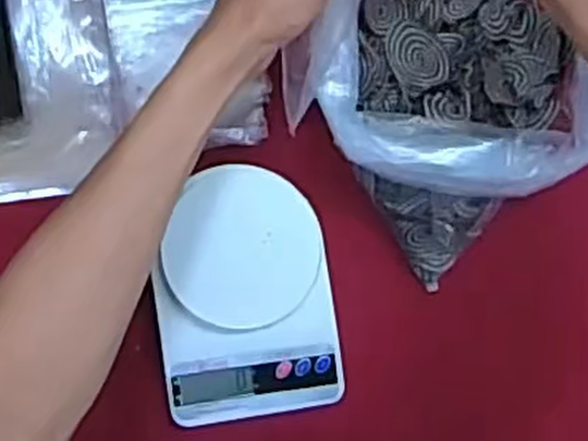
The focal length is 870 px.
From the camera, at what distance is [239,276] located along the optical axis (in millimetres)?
634

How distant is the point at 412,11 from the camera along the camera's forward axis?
0.674 meters

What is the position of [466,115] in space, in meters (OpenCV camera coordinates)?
(0.123, -0.075, 0.638)

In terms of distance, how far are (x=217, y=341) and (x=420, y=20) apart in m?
0.287

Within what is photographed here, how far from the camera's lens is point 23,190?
2.104ft

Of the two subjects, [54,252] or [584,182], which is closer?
[54,252]

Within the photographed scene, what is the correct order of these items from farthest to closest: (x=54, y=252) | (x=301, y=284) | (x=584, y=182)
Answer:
(x=584, y=182)
(x=301, y=284)
(x=54, y=252)

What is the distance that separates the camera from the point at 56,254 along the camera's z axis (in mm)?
455

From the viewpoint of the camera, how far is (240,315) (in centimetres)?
63.6

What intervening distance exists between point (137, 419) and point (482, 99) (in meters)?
0.344

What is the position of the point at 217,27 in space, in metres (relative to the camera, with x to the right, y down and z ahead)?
(-0.044, -0.109, 0.497)

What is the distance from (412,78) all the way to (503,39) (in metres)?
0.075

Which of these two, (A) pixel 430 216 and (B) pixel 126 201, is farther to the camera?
(A) pixel 430 216

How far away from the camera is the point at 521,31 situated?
26.44 inches

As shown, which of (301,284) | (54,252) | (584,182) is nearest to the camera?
(54,252)

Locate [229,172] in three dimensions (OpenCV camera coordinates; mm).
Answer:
(-47, -34, 625)

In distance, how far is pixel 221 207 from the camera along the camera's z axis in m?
0.626

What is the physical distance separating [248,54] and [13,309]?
0.195 meters

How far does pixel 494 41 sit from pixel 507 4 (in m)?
0.034

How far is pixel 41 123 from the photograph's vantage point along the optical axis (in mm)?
633

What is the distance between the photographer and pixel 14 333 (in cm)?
43.8

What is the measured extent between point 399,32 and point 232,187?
177 mm
